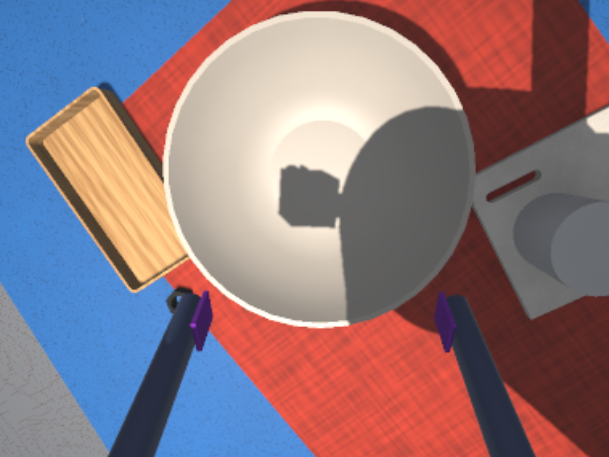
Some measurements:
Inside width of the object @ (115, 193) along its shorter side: 5.8 cm
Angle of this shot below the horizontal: 77°
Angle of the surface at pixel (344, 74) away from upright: 45°
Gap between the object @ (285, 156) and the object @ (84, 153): 2.1 cm
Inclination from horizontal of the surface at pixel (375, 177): 3°
